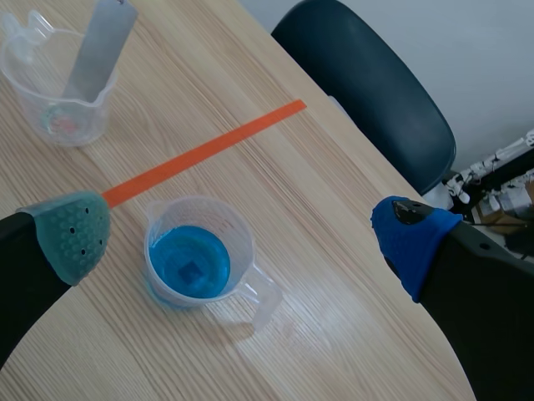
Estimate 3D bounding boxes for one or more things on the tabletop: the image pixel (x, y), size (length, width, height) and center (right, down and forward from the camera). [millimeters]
1. clear plastic measuring cup: [246, 280], [177, 96, 84], [-56, 66, 313] mm

